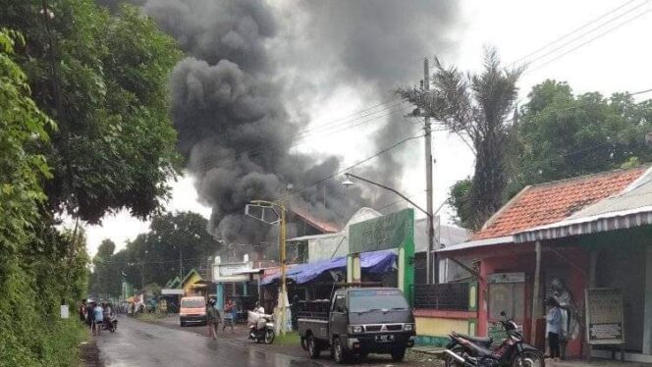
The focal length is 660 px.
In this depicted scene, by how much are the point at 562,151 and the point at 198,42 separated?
23.3 metres

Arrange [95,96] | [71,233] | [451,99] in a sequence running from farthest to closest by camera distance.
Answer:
[451,99]
[71,233]
[95,96]

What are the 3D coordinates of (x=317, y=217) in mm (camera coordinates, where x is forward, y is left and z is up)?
(44625, 561, -2277)

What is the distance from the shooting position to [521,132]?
36.5 meters

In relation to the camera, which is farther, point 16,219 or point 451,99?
point 451,99

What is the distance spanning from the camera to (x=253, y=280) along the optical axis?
4128 cm

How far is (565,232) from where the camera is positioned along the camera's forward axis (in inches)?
410

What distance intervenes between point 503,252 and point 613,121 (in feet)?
68.1

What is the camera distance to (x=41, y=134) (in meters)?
5.31

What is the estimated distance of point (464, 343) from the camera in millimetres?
11875

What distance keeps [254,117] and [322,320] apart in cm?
2678

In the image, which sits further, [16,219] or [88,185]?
[88,185]

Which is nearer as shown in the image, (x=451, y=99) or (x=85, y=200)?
(x=85, y=200)

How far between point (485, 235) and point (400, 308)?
2938mm

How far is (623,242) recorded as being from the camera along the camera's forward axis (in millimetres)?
12156

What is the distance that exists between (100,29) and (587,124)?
28153 mm

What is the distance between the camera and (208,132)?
4247 centimetres

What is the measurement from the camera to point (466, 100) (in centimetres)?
1953

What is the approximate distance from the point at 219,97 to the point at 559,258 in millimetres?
30602

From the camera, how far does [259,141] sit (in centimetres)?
4266

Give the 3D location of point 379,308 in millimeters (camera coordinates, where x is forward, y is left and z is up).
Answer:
(15812, -1275, -2982)

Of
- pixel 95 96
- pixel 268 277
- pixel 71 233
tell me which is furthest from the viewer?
pixel 268 277

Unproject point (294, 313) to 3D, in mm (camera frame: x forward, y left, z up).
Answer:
(32406, 1558, -6352)
